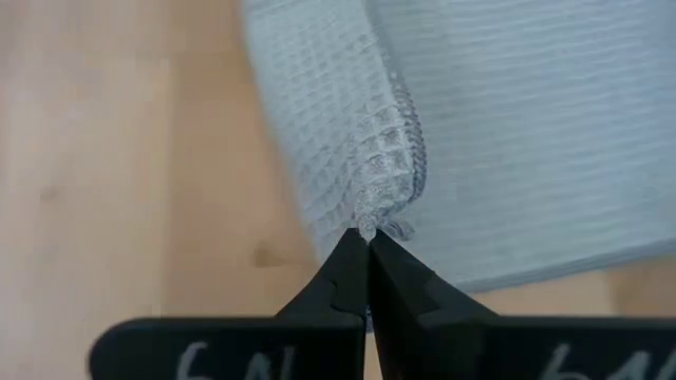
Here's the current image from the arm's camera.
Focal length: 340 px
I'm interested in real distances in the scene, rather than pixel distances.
Please give distance of the point at column 599, row 44 from the point at column 265, row 284. Round it. about 25 cm
Need depth of the point at column 111, row 160 from the camera. Round it. about 20 cm
camera to the point at column 265, row 284 distance pls
Round it. about 18 cm
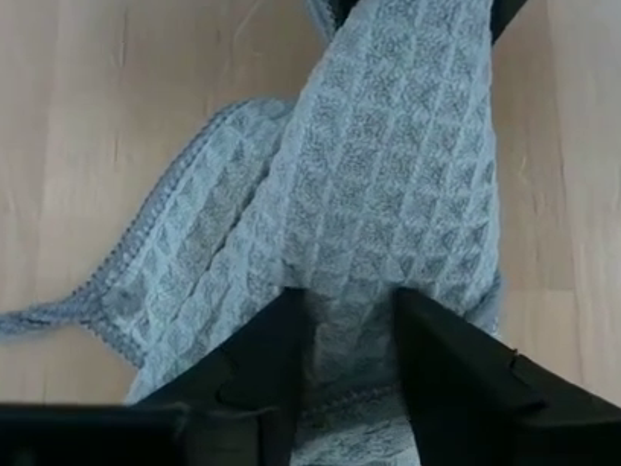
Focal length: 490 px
Please give distance of the point at column 439, row 343 from the point at column 26, row 81. Round it. about 13 cm
Need depth of the point at column 439, row 343 from the camera. Round it. about 8 cm
camera to the point at column 308, row 69 distance pls
Round it. about 14 cm
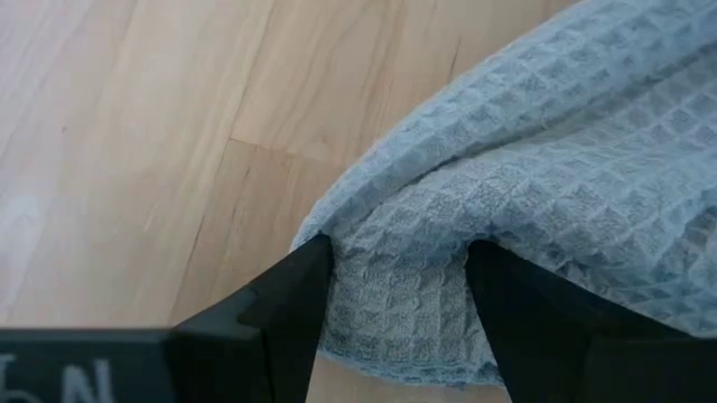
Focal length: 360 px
Please give distance of the point at column 278, row 102 from the point at column 352, row 49. Round it. about 3 cm
Need depth of the point at column 559, row 377 from the camera. Round it. about 6 cm
camera to the point at column 89, row 310 distance pls
Round it. about 10 cm
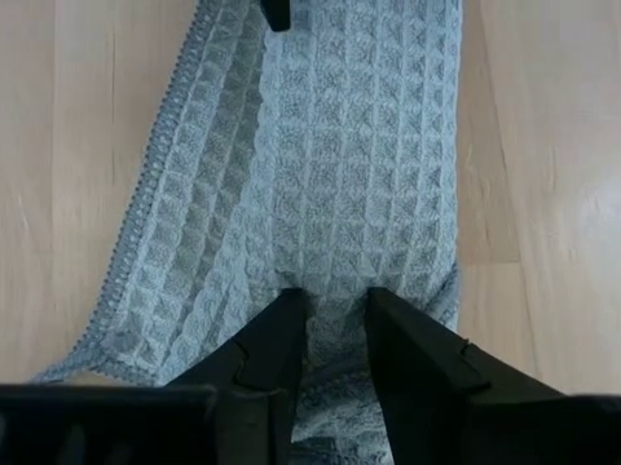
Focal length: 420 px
Please give distance of the point at column 318, row 235 from the point at column 599, row 30. Round it. about 14 cm
Need depth of the point at column 434, row 222 from the camera. Round it. about 11 cm
camera to the point at column 436, row 82 distance pls
Round it. about 11 cm
